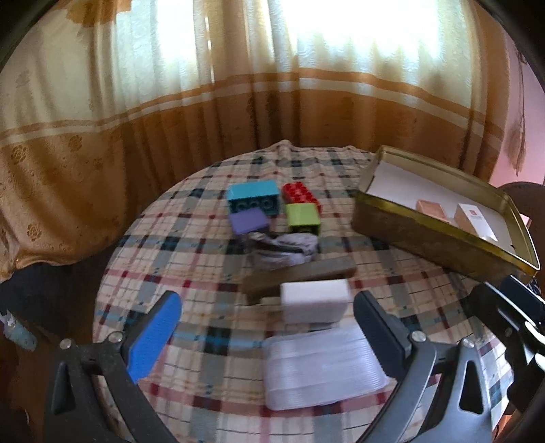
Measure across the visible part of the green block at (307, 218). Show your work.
Real span: about 3.3 cm
Opposite edges: (287, 219), (319, 218)
Apparent span = sqrt((319 - 287)^2 + (219 - 218)^2) = 32 px
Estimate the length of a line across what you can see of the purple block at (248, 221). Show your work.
Real span: about 4.0 cm
Opposite edges: (232, 226), (266, 217)
Apparent span = sqrt((266 - 232)^2 + (226 - 217)^2) = 35 px
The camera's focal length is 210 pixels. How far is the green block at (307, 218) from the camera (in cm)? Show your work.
Distance from the camera = focal length * real span / apparent span = 210 * 3.3 / 32 = 21.7 cm
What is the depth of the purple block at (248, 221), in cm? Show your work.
Distance from the camera = focal length * real span / apparent span = 210 * 4.0 / 35 = 24.0 cm
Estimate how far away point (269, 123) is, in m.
0.630
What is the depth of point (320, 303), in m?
0.134
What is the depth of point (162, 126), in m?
0.788
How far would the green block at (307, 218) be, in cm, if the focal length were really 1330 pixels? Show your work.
Distance from the camera = focal length * real span / apparent span = 1330 * 3.3 / 32 = 137.2 cm
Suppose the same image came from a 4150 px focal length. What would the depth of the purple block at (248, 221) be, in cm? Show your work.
Distance from the camera = focal length * real span / apparent span = 4150 * 4.0 / 35 = 474.3 cm
